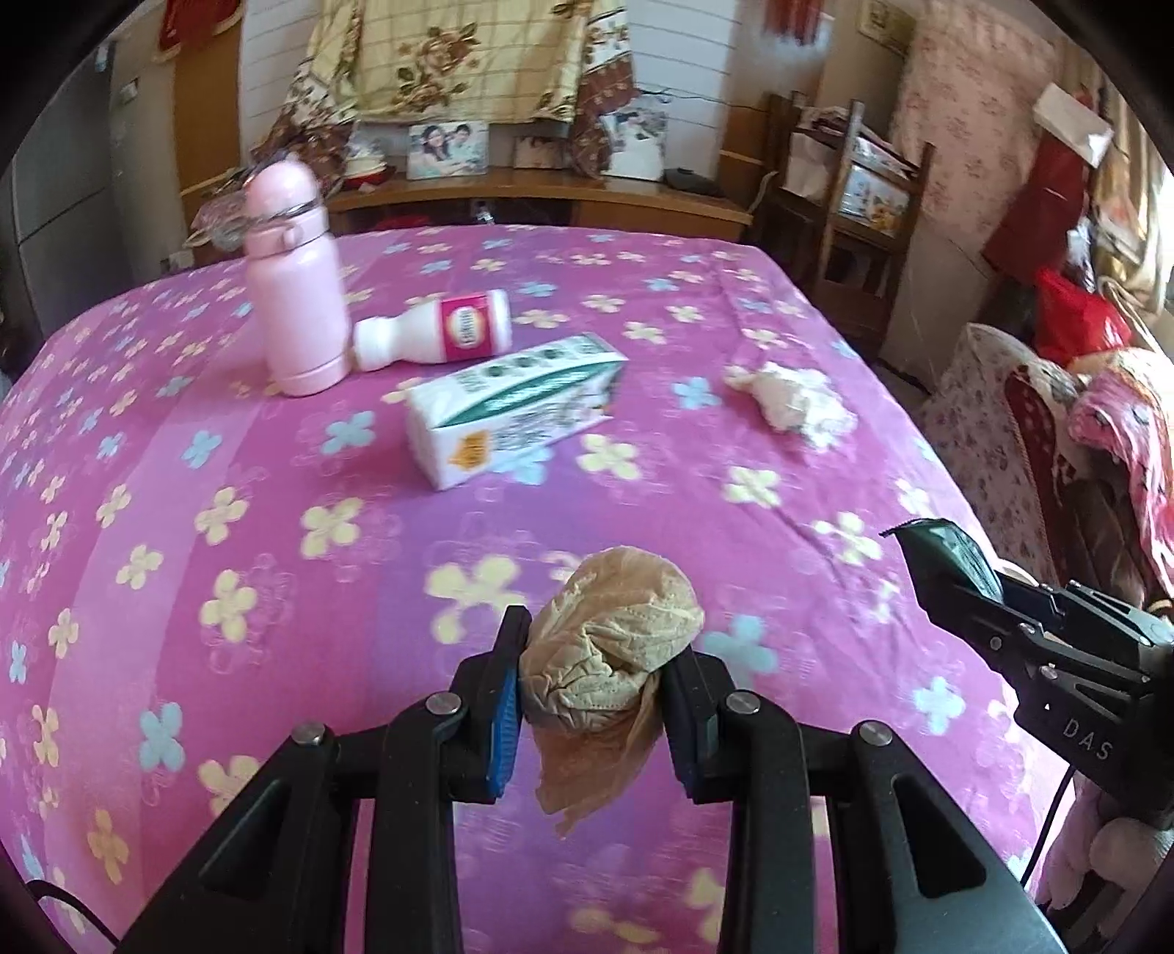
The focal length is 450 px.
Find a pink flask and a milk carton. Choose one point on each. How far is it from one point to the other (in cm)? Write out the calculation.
Pink flask: pixel (291, 269), depth ≈ 20.4 cm
Milk carton: pixel (475, 419), depth ≈ 20.3 cm
Difference in the image plane ≈ 16.4 cm
Depth difference = 20.4 − 20.3 = 0.1 cm
Total distance = √(difference in the image plane² + depth difference²) = √(16.4² + 0.1²) = 16.4 cm
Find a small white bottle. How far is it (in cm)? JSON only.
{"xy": [462, 326], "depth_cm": 27.6}
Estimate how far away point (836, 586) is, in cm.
21.5
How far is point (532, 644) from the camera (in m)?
0.10
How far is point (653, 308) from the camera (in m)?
0.40
